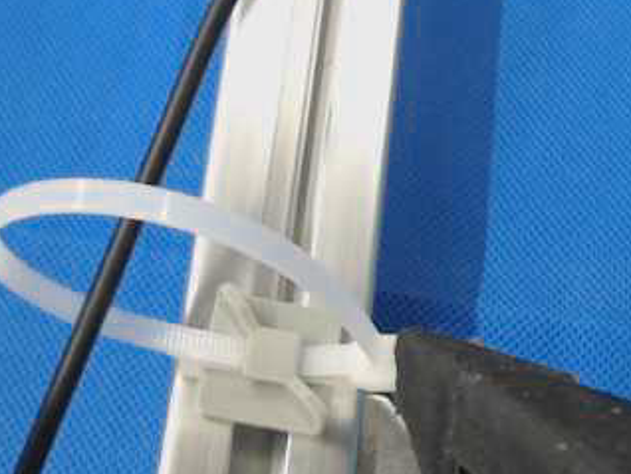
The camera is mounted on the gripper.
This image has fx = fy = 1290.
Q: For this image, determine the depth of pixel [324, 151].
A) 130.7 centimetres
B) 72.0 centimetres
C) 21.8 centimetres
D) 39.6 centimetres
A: C
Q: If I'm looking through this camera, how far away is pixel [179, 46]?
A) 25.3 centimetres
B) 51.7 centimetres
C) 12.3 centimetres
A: A
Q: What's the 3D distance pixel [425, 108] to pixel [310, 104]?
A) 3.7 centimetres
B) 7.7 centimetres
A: A
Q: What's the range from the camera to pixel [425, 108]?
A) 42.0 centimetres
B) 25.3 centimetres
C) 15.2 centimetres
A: B
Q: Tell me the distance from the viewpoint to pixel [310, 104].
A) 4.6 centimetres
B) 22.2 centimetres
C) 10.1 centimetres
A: B
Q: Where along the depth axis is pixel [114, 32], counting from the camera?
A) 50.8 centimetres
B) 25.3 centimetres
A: B
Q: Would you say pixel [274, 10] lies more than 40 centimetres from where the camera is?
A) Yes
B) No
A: B
